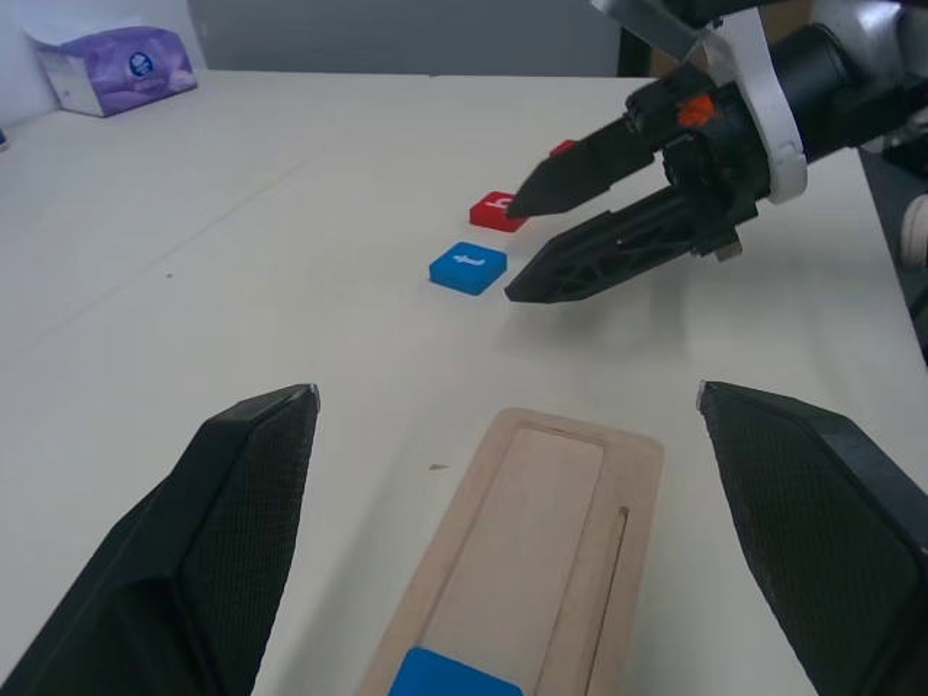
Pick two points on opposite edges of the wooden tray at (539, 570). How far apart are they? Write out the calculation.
Actual span ≈ 6.2 cm
Edge pixels: (426, 549), (637, 589)
Span in pixels = √((637 − 426)² + (589 − 549)²) = 215 px
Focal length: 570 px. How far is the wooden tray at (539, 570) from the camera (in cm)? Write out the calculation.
Distance = focal length × actual span / span in pixels = 570 × 6.2 / 215 = 16.4 cm
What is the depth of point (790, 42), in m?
0.195
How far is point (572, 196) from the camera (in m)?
0.280
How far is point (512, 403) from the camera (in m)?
0.223
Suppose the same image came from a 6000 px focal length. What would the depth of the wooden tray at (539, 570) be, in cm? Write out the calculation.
Distance = focal length × actual span / span in pixels = 6000 × 6.2 / 215 = 173.0 cm
